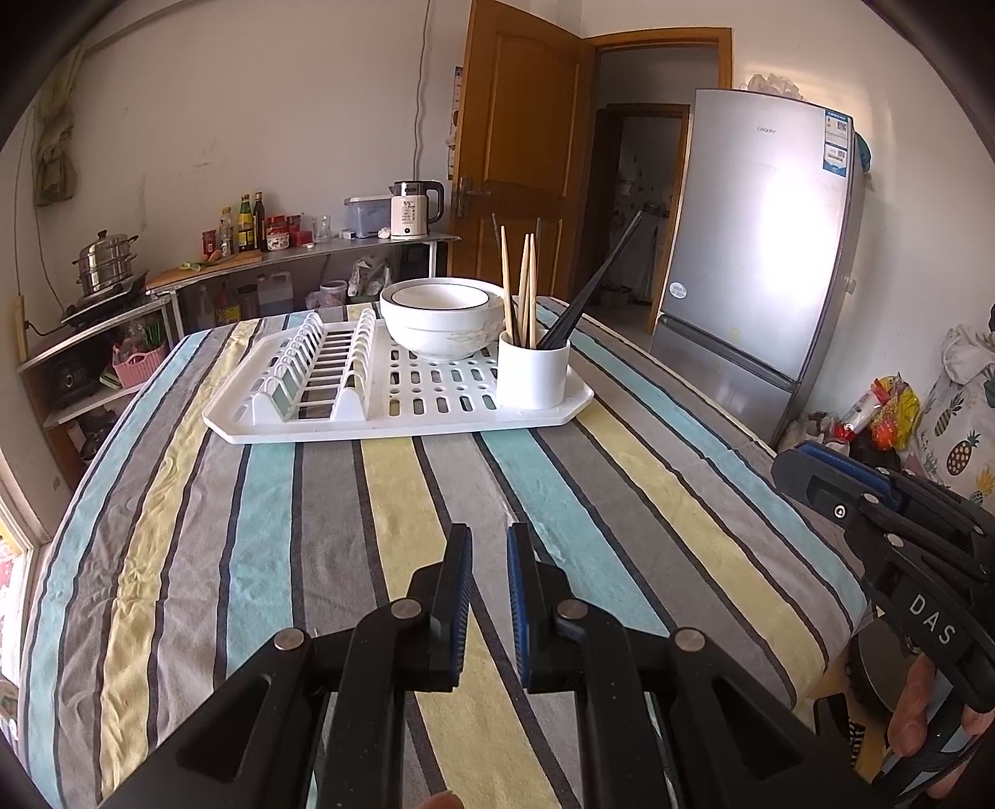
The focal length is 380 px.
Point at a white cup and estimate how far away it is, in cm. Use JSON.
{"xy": [530, 378], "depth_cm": 34.4}
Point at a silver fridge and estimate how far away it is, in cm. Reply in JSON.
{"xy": [768, 217], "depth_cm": 66.4}
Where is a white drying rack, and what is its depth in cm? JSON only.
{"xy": [316, 380], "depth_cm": 39.1}
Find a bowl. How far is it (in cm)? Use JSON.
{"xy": [440, 318], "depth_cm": 37.9}
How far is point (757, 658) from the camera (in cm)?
16.7
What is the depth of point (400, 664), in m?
0.066
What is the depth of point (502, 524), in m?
0.255
